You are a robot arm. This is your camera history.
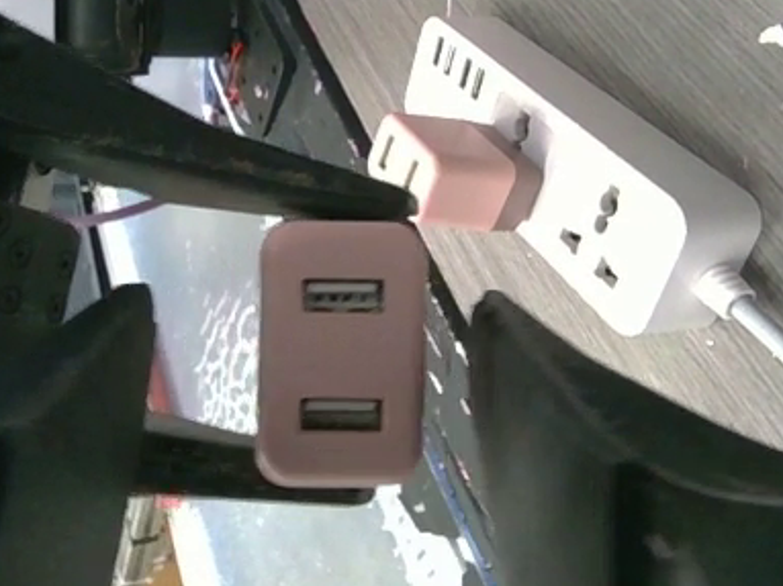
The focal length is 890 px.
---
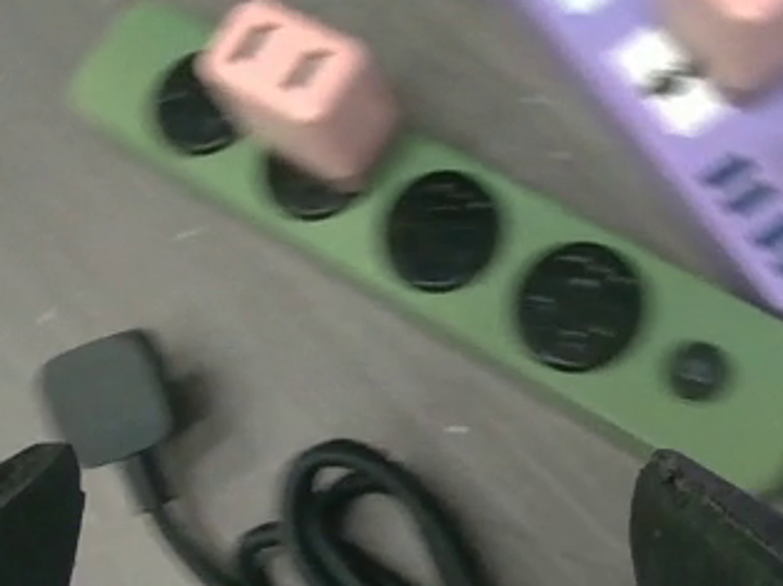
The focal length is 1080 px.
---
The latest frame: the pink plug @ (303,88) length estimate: 55 mm
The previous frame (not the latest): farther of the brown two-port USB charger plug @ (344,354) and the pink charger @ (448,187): the pink charger
